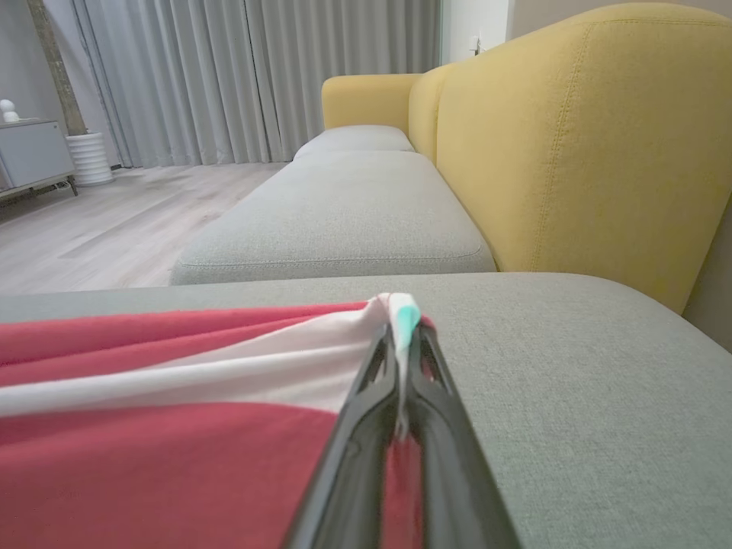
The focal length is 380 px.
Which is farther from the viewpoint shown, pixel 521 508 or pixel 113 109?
pixel 113 109

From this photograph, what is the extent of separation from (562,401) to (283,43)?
372.3 cm

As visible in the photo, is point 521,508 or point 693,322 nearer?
point 521,508

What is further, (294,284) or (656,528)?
(294,284)

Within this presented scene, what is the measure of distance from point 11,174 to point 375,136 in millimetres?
2080

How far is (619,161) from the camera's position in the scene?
486 millimetres

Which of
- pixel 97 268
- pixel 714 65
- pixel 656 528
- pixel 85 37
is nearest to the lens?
pixel 656 528

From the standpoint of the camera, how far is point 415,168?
1152mm

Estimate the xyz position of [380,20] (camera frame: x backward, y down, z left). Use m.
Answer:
(-3.199, -2.063, -0.121)

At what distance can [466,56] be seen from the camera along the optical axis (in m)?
2.29

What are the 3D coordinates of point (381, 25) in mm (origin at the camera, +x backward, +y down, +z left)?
(-3212, -2034, -134)

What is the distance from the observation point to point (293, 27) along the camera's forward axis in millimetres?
3240

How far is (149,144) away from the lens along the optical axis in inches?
142.45

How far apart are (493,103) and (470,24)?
1.84 meters

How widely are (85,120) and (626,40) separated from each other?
150.86 inches

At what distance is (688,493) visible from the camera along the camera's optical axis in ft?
0.59

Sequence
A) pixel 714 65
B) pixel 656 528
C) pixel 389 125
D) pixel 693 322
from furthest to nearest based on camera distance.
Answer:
1. pixel 389 125
2. pixel 693 322
3. pixel 714 65
4. pixel 656 528

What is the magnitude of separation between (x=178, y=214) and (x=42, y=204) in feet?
3.85

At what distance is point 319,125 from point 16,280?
261.3 centimetres

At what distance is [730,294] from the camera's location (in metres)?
0.52

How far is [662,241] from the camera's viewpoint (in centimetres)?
52.6

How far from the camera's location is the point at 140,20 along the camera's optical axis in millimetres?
3247

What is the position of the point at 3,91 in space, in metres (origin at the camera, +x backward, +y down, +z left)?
(-2.594, -1.182, 2.335)
